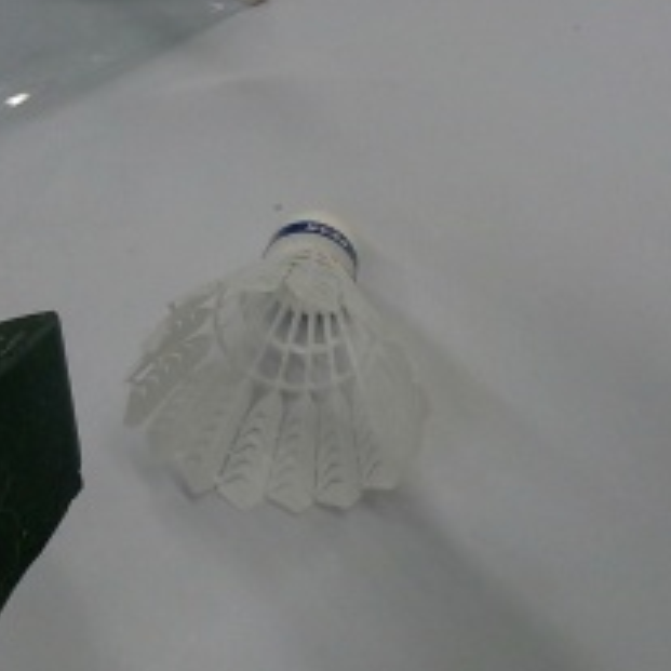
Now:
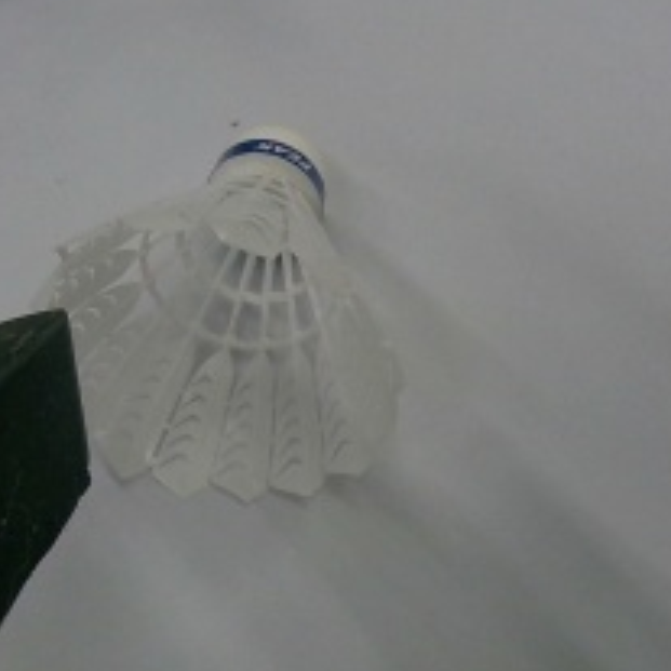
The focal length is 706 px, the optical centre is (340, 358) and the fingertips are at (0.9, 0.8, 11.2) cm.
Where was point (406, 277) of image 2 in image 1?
[428, 333]
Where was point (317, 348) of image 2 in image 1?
[353, 389]
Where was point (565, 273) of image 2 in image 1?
[564, 334]
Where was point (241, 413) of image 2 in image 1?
[290, 442]
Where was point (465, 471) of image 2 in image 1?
[479, 490]
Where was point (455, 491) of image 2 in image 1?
[471, 505]
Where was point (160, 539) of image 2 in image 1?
[224, 543]
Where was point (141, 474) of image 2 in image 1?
[208, 491]
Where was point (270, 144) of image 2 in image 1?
[316, 225]
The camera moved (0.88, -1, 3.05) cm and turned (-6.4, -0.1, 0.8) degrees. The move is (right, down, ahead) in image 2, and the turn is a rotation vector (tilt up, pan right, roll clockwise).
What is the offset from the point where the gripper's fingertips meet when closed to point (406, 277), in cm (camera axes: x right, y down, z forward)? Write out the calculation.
Same point in image 1: (428, 333)
Lens distortion: small
With the camera's turn undone = (428, 333) rotated by (6.4, 0.1, -0.8) degrees = (429, 252)
Disparity in y = 252 - 277 = -25 px
Pixels from centre = 252 - 358 = -106 px
Depth = (focal length × move down - pixels from centre × move ahead) / disparity = (706 × (-1) - (-106) × 3.05) / (-25) = (-706 - (-323.3)) / (-25) = -382.7 / (-25) = 15.3 cm
Right of the camera = (x - centre x) × depth / focal length = (406 - 340) × 15.3 / 706 = 1.4 cm
Down from the camera = (y - centre y) × depth / focal length = (277 - 358) × 15.3 / 706 = -1.8 cm
From the fingertips = (right, down, depth) - fingertips = (1.4, -1.8, 15.3) - (0.9, 0.8, 11.2) = (0.5, -2.6, 4.1) cm
Between the fingers? no
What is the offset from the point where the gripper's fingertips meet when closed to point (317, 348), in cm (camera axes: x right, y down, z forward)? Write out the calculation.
Same point in image 1: (353, 389)
Lens distortion: small
With the camera's turn undone = (353, 389) rotated by (6.4, 0.1, -0.8) degrees = (354, 310)
Disparity in y = 310 - 348 = -38 px
Pixels from centre = 310 - 358 = -48 px
Depth = (focal length × move down - pixels from centre × move ahead) / disparity = (706 × (-1) - (-48) × 3.05) / (-38) = (-706 - (-146.4)) / (-38) = -559.6 / (-38) = 14.7 cm
Right of the camera = (x - centre x) × depth / focal length = (317 - 340) × 14.7 / 706 = -0.5 cm
Down from the camera = (y - centre y) × depth / focal length = (348 - 358) × 14.7 / 706 = -0.2 cm
From the fingertips = (right, down, depth) - fingertips = (-0.5, -0.2, 14.7) - (0.9, 0.8, 11.2) = (-1.4, -1.0, 3.5) cm
Between the fingers? no
